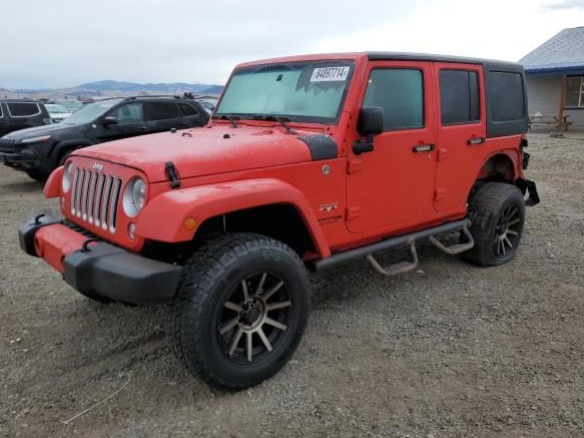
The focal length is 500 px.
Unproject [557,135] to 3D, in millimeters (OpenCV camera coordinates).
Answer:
(9321, -2920, 17684)

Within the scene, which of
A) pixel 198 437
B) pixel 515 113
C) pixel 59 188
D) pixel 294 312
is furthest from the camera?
pixel 515 113

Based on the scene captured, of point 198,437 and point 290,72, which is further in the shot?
point 290,72

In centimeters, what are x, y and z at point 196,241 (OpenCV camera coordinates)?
(-58, 13, 305)

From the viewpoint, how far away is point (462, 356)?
3.33 meters

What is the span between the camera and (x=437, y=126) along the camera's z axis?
404cm

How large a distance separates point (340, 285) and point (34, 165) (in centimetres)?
664

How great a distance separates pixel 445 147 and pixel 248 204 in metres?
2.11

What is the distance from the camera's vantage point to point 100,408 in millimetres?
2789

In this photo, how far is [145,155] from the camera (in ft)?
9.45

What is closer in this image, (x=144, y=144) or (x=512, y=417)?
(x=512, y=417)

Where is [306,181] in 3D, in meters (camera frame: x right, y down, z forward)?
(0.09, -0.24, 3.19)

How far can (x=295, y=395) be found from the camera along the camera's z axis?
9.49 ft

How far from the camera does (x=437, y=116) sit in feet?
13.3

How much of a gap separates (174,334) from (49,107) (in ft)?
67.1

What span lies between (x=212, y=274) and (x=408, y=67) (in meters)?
2.29

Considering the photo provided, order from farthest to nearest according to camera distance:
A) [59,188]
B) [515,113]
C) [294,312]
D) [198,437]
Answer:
[515,113] > [59,188] > [294,312] > [198,437]

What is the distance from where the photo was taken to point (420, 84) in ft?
13.0

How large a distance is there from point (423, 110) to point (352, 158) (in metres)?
0.95

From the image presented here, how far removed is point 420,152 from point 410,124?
0.23m

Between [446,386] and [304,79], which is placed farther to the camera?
[304,79]

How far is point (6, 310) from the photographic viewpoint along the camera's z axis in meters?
4.01

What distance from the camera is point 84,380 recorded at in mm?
3050
